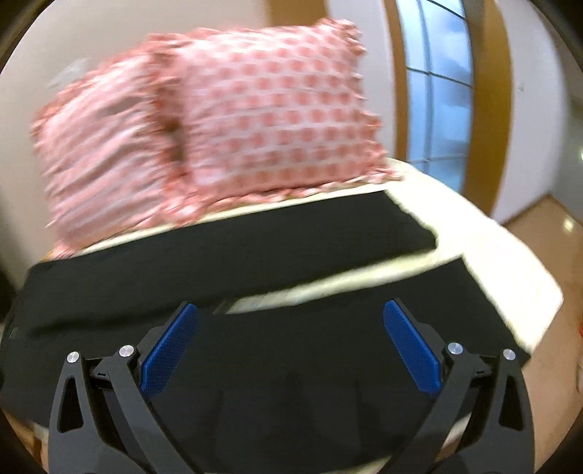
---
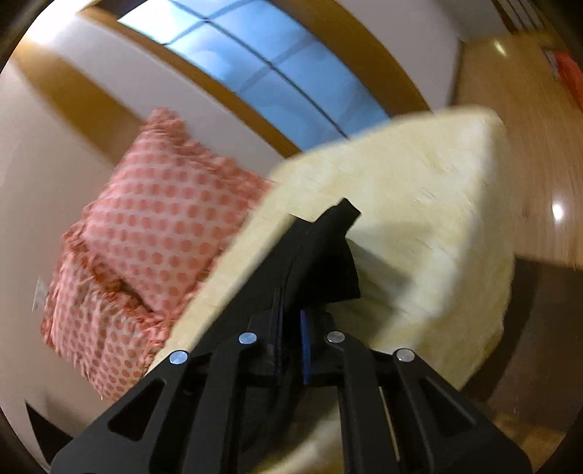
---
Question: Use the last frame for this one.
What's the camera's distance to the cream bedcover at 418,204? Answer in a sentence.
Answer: Seen from the camera, the cream bedcover at 418,204 lies at a depth of 14.0cm.

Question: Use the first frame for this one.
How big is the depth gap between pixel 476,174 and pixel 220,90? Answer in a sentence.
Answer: The distance from the camera to pixel 476,174 exceeds that to pixel 220,90 by 73.8cm.

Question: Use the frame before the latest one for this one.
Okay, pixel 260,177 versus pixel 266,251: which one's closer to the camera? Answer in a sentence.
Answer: In the depth comparison of pixel 260,177 and pixel 266,251, the closer one is pixel 266,251.

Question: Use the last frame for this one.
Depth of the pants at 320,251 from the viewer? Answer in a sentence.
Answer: The camera sees the pants at 320,251 at a depth of 12.0cm.

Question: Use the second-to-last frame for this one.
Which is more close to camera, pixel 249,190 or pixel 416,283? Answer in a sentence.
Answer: Of pixel 249,190 and pixel 416,283, the camera is closer to pixel 416,283.

